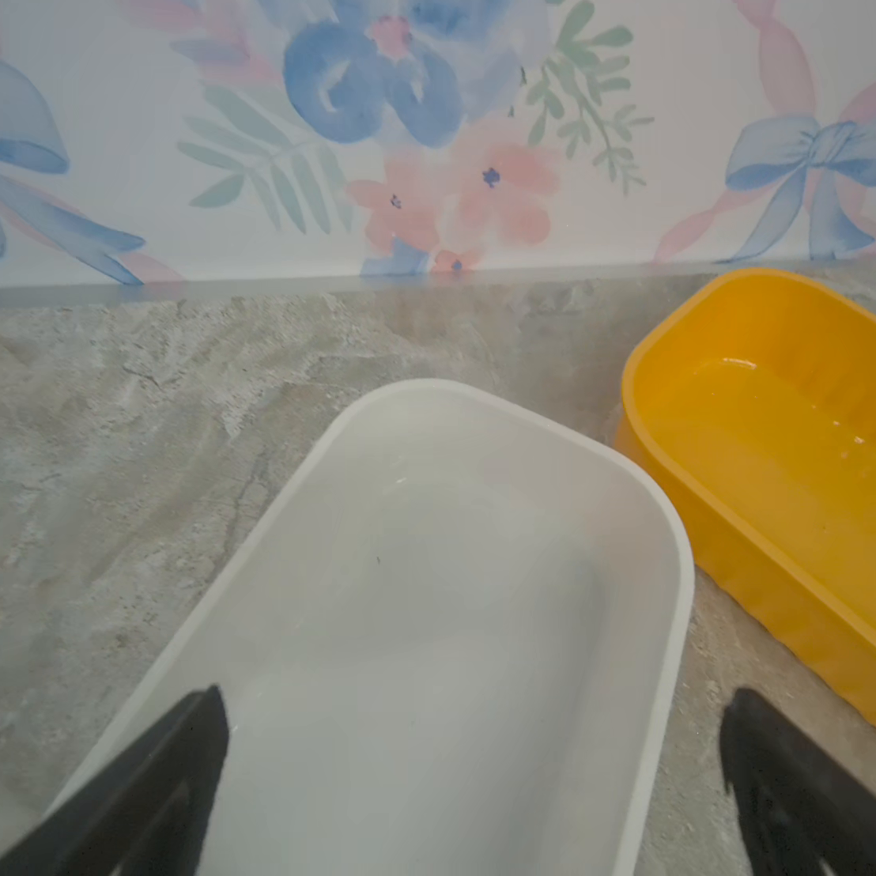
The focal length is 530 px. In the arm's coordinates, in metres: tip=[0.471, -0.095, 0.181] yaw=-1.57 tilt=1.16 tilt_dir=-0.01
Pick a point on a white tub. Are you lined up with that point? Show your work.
White tub: at (447, 568)
Where the gripper would land, going straight down: (458, 812)
Gap right in the picture ≈ -0.007 m
Gap up in the picture ≈ 0.092 m
Picture right, in the arm's axes = (cos(yaw), sin(yaw)) = (cos(-1.57), sin(-1.57)) = (0.001, -1.000)
Picture up, in the arm's axes = (-sin(yaw), cos(yaw)) = (1.000, 0.001)
Move = gap right * picture right + gap up * picture up = -0.007 * (0.001, -1.000) + 0.092 * (1.000, 0.001) = (0.092, 0.007) m
Target = tip + move = (0.471, -0.095) + (0.092, 0.007) = (0.563, -0.088) m
Length of the move = sqrt(0.092^2 + 0.007^2) = 0.092 m
Lined up (within 0.02 m)? 0.092 >= 0.02, so no
